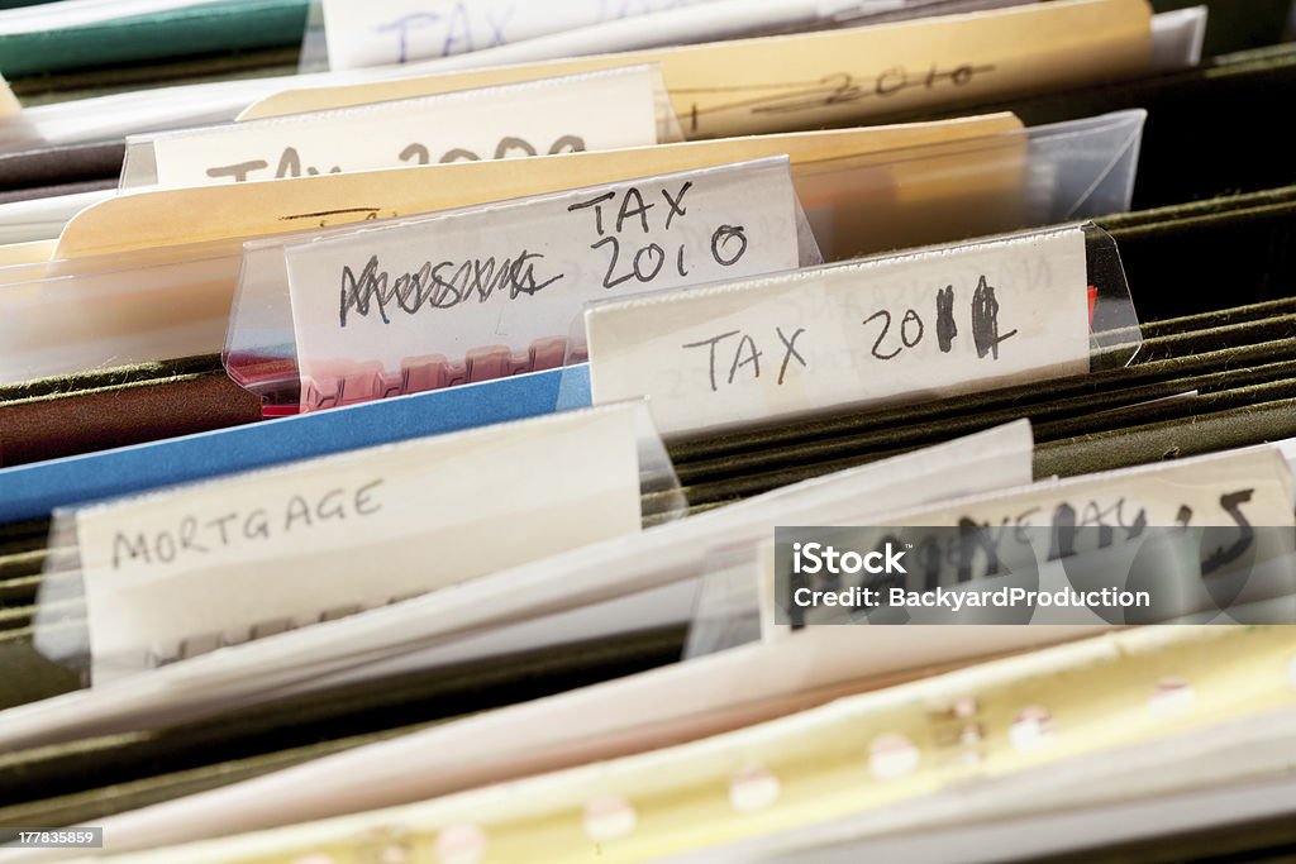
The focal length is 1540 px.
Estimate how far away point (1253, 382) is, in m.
0.157
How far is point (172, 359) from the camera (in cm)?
15.8
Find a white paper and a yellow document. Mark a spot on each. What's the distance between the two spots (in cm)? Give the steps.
White paper: at (348, 534), depth ≈ 13.6 cm
Yellow document: at (451, 185), depth ≈ 15.8 cm
Difference in the image plane ≈ 3.5 cm
Depth difference = 15.8 - 13.6 = 2.2 cm
Straight-line distance = sqrt(difference in the image plane^2 + depth difference^2) = sqrt(3.5^2 + 2.2^2) = 4.1 cm
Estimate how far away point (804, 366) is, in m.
0.149
